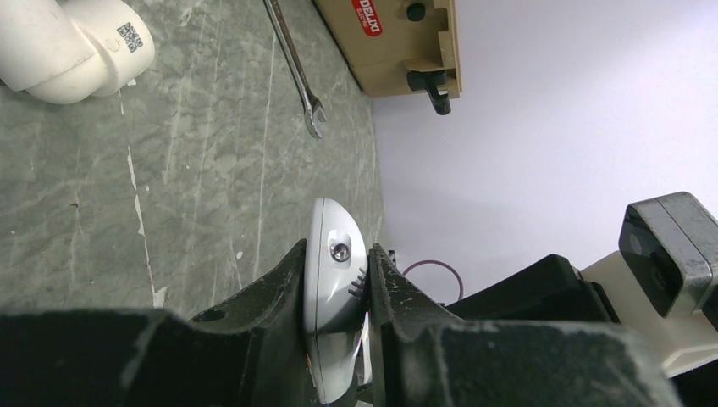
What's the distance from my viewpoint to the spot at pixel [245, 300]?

Estimated at 0.086 m.

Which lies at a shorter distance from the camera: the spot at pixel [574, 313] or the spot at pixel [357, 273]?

The spot at pixel [357, 273] is nearer the lens.

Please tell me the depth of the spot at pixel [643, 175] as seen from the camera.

Around 0.657 m.

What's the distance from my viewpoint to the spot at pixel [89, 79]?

I'd estimate 0.151 m.

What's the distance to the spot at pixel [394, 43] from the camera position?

Estimated at 0.530 m.

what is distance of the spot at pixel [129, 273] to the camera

Roughly 0.195 m from the viewpoint.

